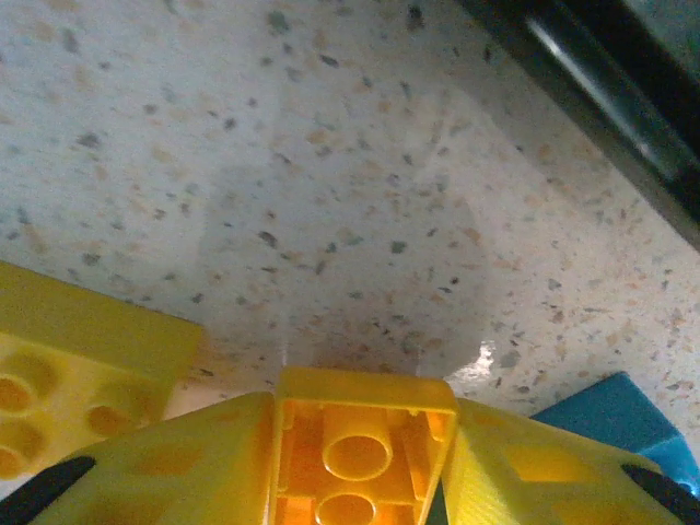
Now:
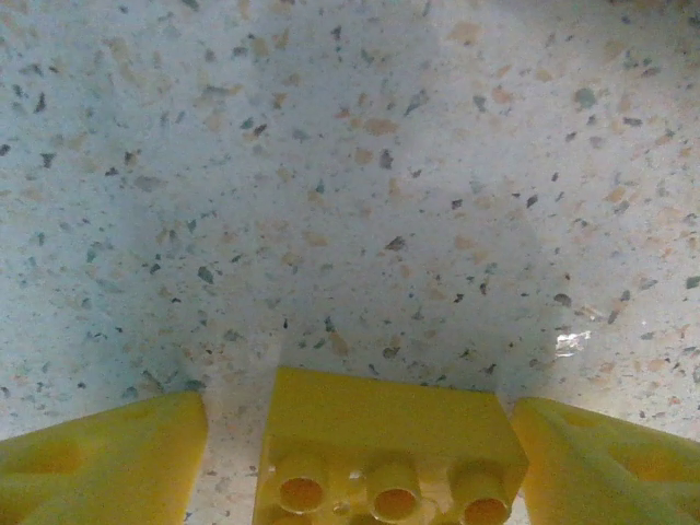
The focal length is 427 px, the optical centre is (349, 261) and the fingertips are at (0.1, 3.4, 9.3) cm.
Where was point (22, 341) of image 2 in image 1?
out of view
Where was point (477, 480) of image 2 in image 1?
[111, 391]
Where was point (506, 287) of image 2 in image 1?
[209, 212]
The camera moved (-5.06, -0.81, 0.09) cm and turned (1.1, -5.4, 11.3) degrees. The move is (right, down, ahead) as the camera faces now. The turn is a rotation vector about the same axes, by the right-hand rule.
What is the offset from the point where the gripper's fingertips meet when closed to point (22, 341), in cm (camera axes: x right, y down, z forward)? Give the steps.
In image 1: out of view, so can't triangulate
Depth by eye ≈ 8.4 cm
Right of the camera = (x - centre x) × depth / focal length = (22 - 349) × 8.4 / 427 = -6.4 cm
Down from the camera = (y - centre y) × depth / focal length = (341 - 261) × 8.4 / 427 = 1.6 cm
From the fingertips = (right, down, depth) - fingertips = (-6.4, 1.6, 8.4) - (0.1, 3.4, 9.3) = (-6.5, -1.8, -0.9) cm
If I closed now, would that point be between the fingertips? no
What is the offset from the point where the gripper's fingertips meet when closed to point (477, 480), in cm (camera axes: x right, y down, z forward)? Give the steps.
In image 1: (111, 391)
Lens distortion: small
With the camera's turn undone = (111, 391) rotated by (-1.1, 5.4, -11.3) degrees = (189, 433)
Shift in x = 189 - 477 = -288 px
Pixels from centre = 189 - 349 = -160 px
Depth = (focal length × move right - pixels from centre × move ahead) / shift = (427 × (-5.06) - (-160) × 0.09) / (-288) = (-2160.62 - (-14.4)) / (-288) = -2146.22 / (-288) = 7.5 cm
Right of the camera = (x - centre x) × depth / focal length = (477 - 349) × 7.5 / 427 = 2.2 cm
Down from the camera = (y - centre y) × depth / focal length = (480 - 261) × 7.5 / 427 = 3.8 cm
From the fingertips = (right, down, depth) - fingertips = (2.2, 3.8, 7.5) - (0.1, 3.4, 9.3) = (2.1, 0.4, -1.8) cm
If I closed now, would that point be between the fingertips? maybe
